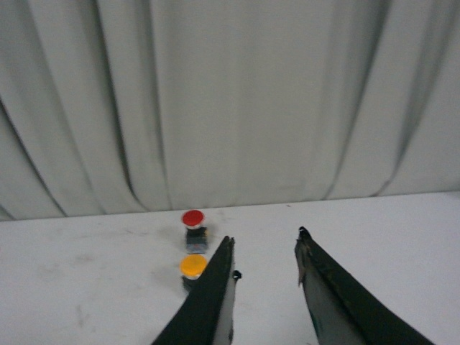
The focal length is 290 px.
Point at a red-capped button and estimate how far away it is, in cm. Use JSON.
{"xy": [192, 218], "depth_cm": 47.6}
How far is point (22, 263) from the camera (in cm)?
50.3
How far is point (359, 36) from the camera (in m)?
0.434
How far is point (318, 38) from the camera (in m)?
0.422
